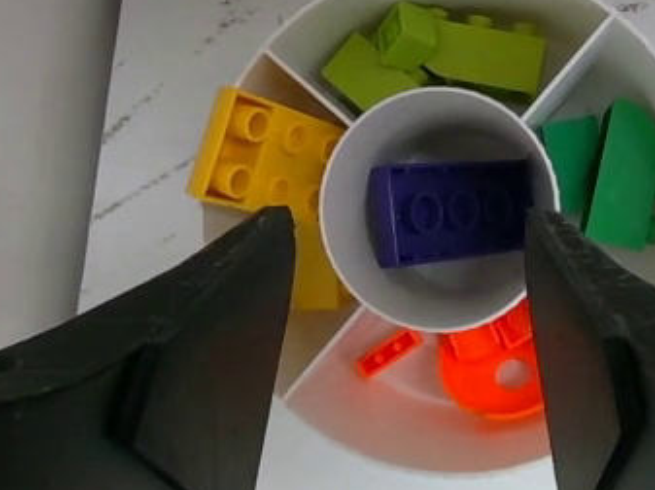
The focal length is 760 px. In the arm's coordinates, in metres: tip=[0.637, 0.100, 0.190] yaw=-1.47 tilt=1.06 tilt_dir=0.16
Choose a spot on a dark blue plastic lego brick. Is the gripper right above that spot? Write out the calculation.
Dark blue plastic lego brick: pixel (430, 210)
Spot straight below the gripper: (427, 231)
Gap right in the picture ≈ 0.001 m
Gap up in the picture ≈ 0.006 m
Picture right, in the arm's axes = (cos(yaw), sin(yaw)) = (cos(-1.47), sin(-1.47)) = (0.101, -0.995)
Picture up, in the arm's axes = (-sin(yaw), cos(yaw)) = (0.995, 0.101)
Move = gap right × picture right + gap up × picture up = 0.001 × (0.101, -0.995) + 0.006 × (0.995, 0.101) = (0.006, 0.000) m
Goal = tip + move = (0.637, 0.100) + (0.006, 0.000) = (0.643, 0.100) m
Distance to move = √(0.006² + 0.000²) = 0.006 m
Lined up (within 0.02 m)? 0.006 < 0.02, so yes
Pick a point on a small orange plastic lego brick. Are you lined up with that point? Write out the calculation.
Small orange plastic lego brick: pixel (395, 347)
Spot straight below the gripper: (427, 231)
Gap right in the picture ≈ -0.023 m
Gap up in the picture ≈ -0.037 m
Picture right, in the arm's axes = (cos(yaw), sin(yaw)) = (cos(-1.47), sin(-1.47)) = (0.101, -0.995)
Picture up, in the arm's axes = (-sin(yaw), cos(yaw)) = (0.995, 0.101)
Move = gap right × picture right + gap up × picture up = -0.023 × (0.101, -0.995) + (-0.037) × (0.995, 0.101) = (-0.039, 0.019) m
Goal = tip + move = (0.637, 0.100) + (-0.039, 0.019) = (0.598, 0.119) m
Distance to move = √((-0.039)² + 0.019²) = 0.043 m
Lined up (within 0.02 m)? 0.043 ≥ 0.02, so no
